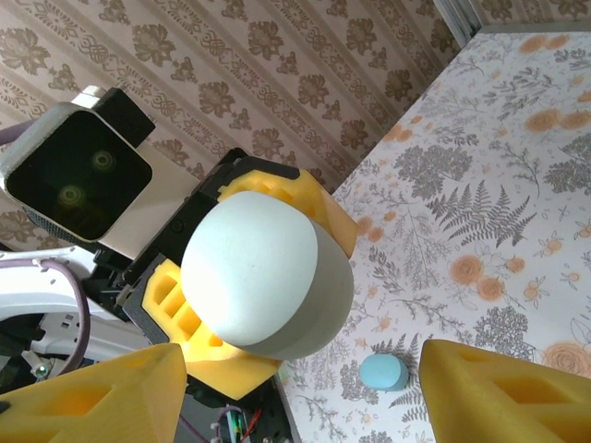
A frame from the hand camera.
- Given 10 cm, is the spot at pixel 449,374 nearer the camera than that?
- Yes.
